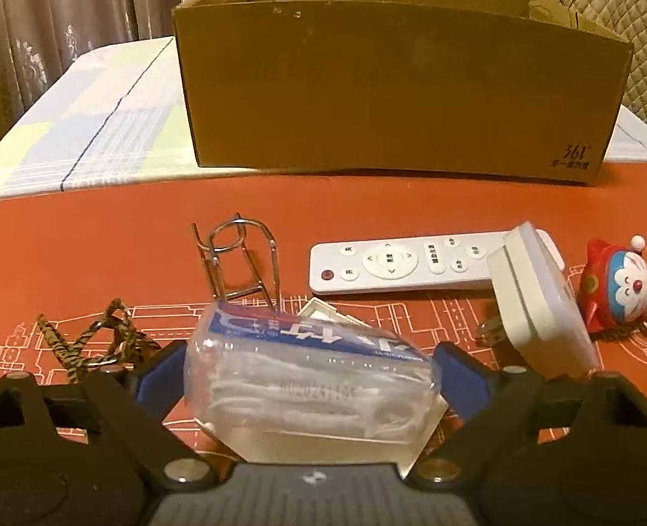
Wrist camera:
Tell me the distance from the camera to the spot at (164, 494). Use a full sentence.
Looking through the camera, the spot at (164, 494) is about 56 mm away.
What's the depth of the spot at (452, 284) in this frame? Use a full sentence.
The distance from the camera to the spot at (452, 284) comes out to 222 mm.
Please report the distance between the lens and the spot at (628, 499). Use a full sentence.
The depth of the spot at (628, 499) is 45 mm.
Assess if the spot at (171, 363) is at a larger distance from the camera than the spot at (52, 405).
Yes
What's the camera depth reading for the spot at (500, 172)? Use a full sentence.
The spot at (500, 172) sits 313 mm from the camera.
